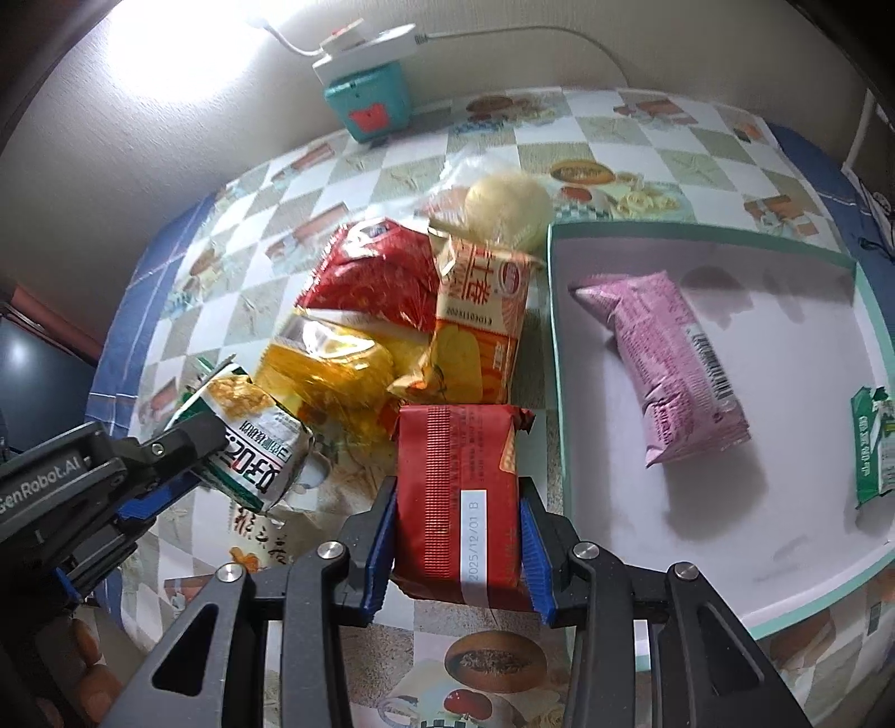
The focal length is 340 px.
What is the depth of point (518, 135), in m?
0.257
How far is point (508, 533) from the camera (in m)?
0.099
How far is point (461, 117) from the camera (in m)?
0.291
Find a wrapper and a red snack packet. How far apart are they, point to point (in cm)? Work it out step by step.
Wrapper: at (467, 365), depth ≈ 15.2 cm
Red snack packet: at (458, 552), depth ≈ 9.7 cm
Difference across the image ≈ 6.1 cm
Depth difference = 15.2 - 9.7 = 5.5 cm
Distance = √(difference across the image² + depth difference²) = √(6.1² + 5.5²) = 8.2 cm
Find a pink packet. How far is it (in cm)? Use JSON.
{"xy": [691, 407], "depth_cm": 12.0}
